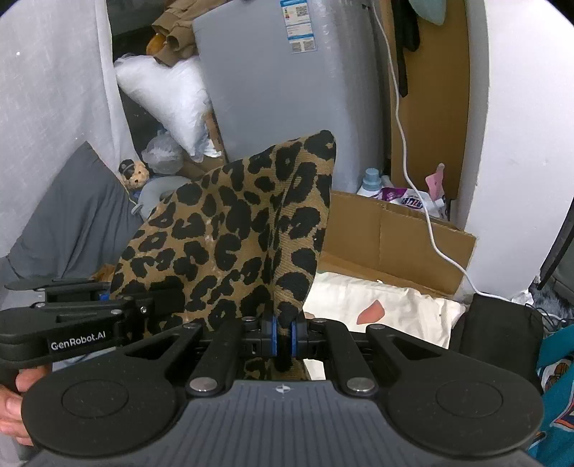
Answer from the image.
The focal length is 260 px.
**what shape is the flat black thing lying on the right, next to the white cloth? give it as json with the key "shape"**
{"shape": "rectangle"}

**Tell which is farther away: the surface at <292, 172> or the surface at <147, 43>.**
surface at <147, 43>

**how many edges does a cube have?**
12 edges

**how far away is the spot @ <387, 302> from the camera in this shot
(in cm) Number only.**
66.9

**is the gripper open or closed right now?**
the gripper looks closed, with the patterned cloth pinched in it.

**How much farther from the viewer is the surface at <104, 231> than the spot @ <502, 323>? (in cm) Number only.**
30.9

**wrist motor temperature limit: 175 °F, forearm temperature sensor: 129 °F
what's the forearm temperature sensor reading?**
the forearm temperature sensor reads 129 °F.

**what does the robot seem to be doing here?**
picking up or moving a spotted cloth

